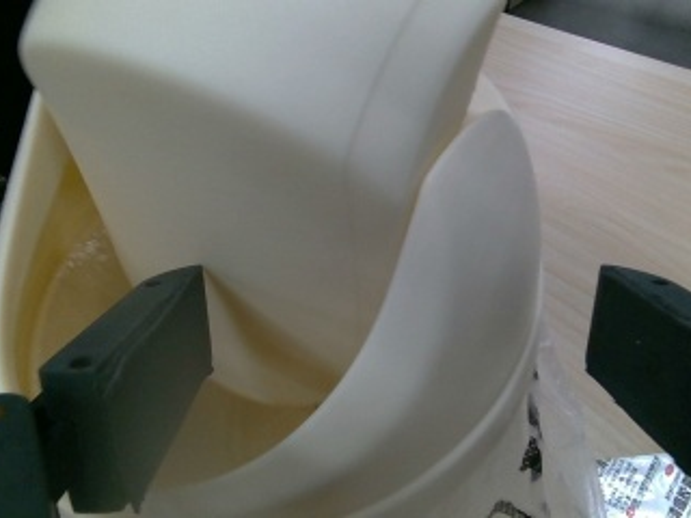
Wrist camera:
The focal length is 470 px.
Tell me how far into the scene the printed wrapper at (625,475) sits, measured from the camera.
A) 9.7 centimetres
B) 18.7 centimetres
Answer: B) 18.7 centimetres
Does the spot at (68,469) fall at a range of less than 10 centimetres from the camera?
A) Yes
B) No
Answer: A) Yes
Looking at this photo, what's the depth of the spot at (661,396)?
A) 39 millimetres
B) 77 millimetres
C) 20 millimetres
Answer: B) 77 millimetres
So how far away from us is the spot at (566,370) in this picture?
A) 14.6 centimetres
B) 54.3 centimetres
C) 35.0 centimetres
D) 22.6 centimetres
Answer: D) 22.6 centimetres
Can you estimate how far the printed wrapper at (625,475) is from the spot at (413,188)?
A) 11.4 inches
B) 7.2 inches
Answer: B) 7.2 inches
